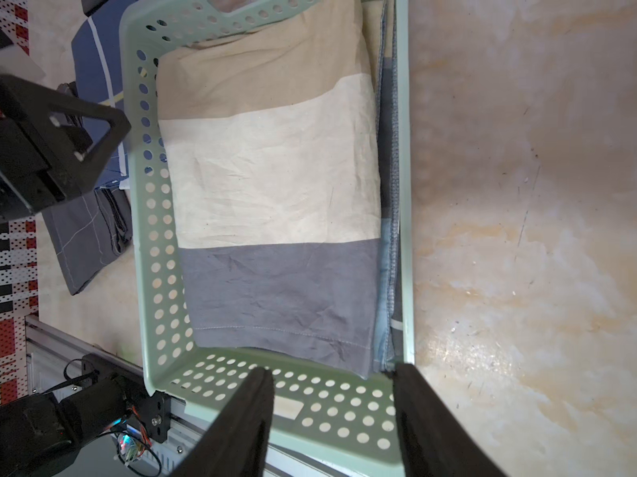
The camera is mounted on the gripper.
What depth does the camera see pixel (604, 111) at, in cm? 17.6 cm
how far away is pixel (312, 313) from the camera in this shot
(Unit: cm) 22.8 cm
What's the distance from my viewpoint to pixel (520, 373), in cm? 20.6 cm
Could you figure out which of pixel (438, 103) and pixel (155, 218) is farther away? Pixel (155, 218)
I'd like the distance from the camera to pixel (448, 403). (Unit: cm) 23.0 cm
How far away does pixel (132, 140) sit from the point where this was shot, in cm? 24.0 cm
